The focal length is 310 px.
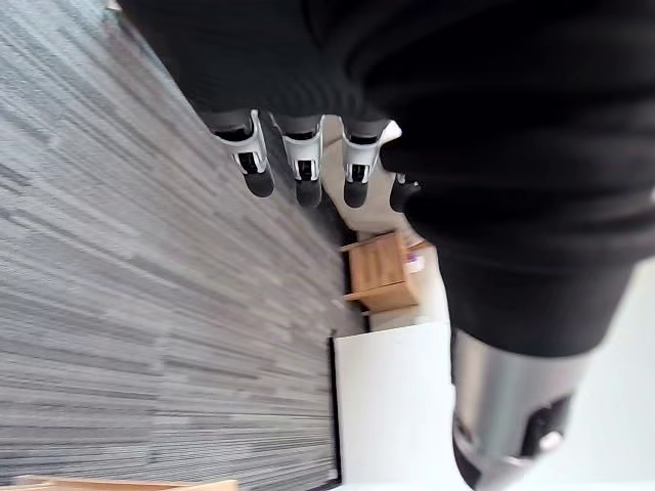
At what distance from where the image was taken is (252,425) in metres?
1.044

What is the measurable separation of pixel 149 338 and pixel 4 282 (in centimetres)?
31.0

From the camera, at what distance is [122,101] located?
862 mm

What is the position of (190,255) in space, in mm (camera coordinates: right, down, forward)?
(-449, -7, 963)

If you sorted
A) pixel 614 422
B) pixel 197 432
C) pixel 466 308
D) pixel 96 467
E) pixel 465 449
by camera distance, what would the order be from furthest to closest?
pixel 614 422, pixel 197 432, pixel 96 467, pixel 465 449, pixel 466 308

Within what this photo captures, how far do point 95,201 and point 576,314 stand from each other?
92.2 cm

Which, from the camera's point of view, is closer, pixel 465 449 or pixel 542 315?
pixel 542 315

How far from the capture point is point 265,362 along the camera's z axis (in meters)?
1.192

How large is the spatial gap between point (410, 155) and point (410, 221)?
0.021 m

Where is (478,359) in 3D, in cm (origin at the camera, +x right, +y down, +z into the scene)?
(4.7, 3.3, 10.0)

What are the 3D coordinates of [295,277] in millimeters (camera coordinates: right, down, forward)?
(-207, 107, 1615)

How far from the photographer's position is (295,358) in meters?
1.414

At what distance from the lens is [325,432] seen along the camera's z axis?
58.75 inches

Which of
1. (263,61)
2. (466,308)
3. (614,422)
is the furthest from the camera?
(614,422)

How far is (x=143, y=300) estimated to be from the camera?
2.589 feet

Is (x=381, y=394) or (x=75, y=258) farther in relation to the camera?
(x=381, y=394)

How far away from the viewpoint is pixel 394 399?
1.349m

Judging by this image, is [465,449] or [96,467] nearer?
[465,449]

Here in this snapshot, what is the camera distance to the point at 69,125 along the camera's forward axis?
2.340ft

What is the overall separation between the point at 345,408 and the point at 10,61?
60.46 inches

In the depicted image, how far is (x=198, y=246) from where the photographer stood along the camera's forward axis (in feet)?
3.290

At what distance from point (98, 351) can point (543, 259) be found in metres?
0.843

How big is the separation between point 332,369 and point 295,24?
70.30 inches
